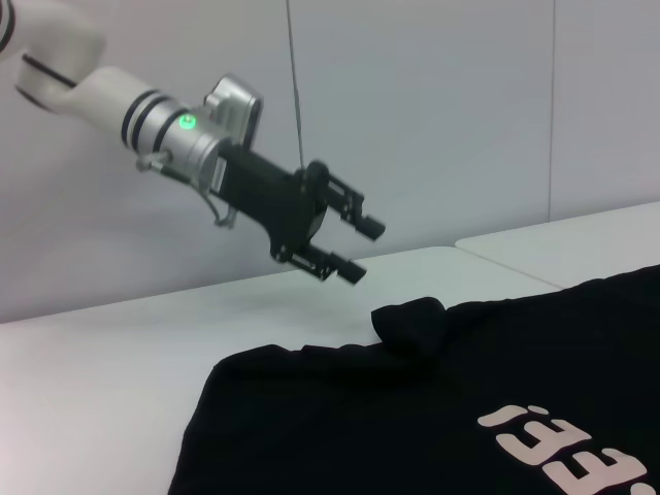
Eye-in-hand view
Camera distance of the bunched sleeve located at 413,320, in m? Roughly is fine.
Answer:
Around 0.56 m.
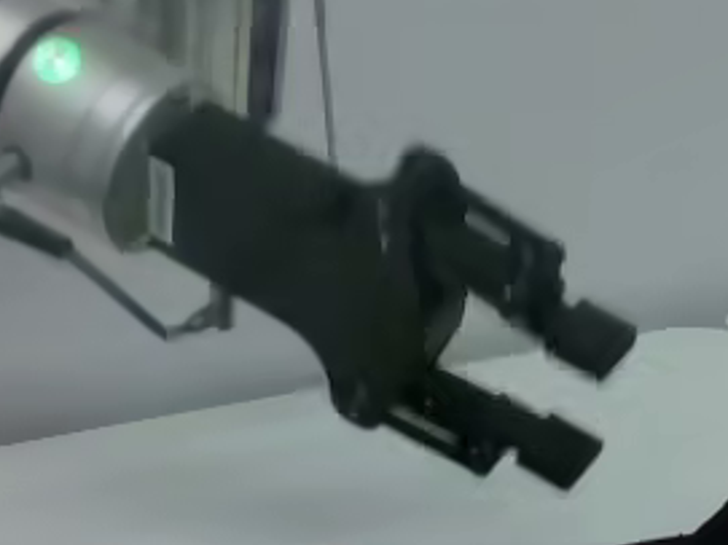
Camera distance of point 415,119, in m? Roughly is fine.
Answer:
Around 0.82 m.
